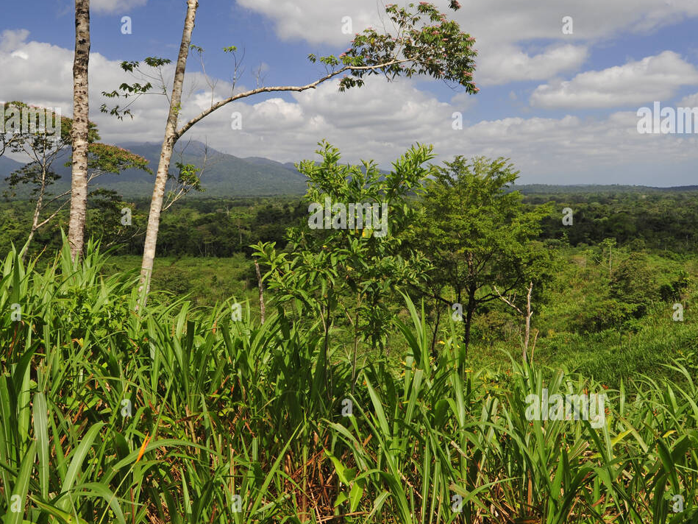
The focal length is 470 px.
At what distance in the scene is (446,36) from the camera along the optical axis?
774cm

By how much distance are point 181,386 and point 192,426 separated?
203 millimetres

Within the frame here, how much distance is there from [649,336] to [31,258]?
1938 centimetres

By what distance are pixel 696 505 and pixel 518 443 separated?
0.84m

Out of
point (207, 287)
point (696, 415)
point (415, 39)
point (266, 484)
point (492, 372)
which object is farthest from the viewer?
point (207, 287)

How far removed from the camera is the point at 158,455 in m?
2.00

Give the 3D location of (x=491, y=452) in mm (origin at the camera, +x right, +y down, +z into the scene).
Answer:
(671, 896, 2220)

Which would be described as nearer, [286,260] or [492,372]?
[286,260]

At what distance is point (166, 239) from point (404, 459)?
58013 millimetres

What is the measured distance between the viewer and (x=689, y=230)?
1795 inches

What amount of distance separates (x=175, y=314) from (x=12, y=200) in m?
16.7

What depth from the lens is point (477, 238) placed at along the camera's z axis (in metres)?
15.4

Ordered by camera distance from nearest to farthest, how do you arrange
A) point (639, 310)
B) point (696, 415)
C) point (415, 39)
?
1. point (696, 415)
2. point (415, 39)
3. point (639, 310)

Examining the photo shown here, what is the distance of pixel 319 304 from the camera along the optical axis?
7.86 ft

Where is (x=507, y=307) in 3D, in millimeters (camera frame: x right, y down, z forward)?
(6648, 1873, 19612)

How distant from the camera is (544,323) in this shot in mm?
24166

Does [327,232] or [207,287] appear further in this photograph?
[207,287]

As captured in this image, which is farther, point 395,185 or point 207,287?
point 207,287

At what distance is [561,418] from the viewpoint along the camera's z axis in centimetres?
217

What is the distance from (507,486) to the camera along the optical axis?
6.76ft

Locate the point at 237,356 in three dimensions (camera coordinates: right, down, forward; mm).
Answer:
(-617, 522, 2600)

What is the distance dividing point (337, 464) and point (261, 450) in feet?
1.43

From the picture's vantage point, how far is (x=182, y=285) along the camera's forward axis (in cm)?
3173
